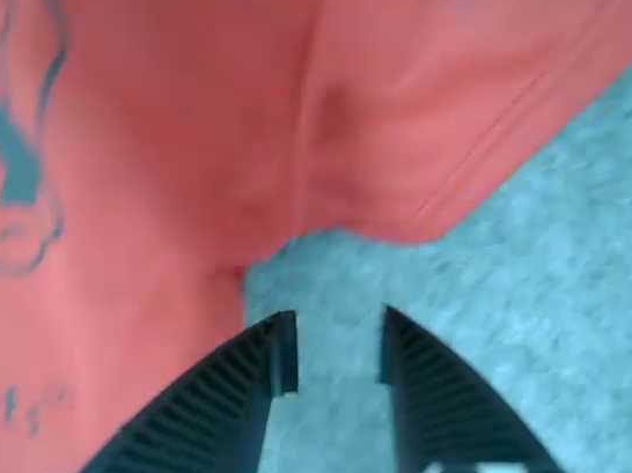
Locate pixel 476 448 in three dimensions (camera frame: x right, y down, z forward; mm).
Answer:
(26, 34, 84)

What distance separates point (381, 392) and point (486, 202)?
3.00 inches

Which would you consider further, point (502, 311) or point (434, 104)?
point (502, 311)

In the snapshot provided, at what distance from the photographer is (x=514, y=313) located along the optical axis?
17.5 centimetres

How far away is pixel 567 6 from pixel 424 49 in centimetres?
4.1

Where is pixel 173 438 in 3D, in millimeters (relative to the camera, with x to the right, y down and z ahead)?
(-24, 34, 89)

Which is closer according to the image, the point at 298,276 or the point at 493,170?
the point at 493,170

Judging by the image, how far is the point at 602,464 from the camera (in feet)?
0.618

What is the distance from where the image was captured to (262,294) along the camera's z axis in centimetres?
17.9

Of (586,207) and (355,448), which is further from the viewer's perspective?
(355,448)

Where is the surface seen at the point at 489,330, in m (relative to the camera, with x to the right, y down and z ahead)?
(0.059, 0.032, 0.178)

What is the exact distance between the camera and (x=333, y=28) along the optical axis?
0.150m

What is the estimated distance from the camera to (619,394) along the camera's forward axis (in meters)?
0.180

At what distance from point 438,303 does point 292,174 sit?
66mm

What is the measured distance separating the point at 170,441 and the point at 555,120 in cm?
13.4

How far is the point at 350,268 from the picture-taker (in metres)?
0.175

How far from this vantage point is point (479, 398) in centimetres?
9.6

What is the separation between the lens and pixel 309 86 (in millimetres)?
155

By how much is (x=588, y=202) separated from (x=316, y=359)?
4.05 inches

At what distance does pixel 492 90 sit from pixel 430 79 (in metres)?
0.018

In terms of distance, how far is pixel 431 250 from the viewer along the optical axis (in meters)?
0.172
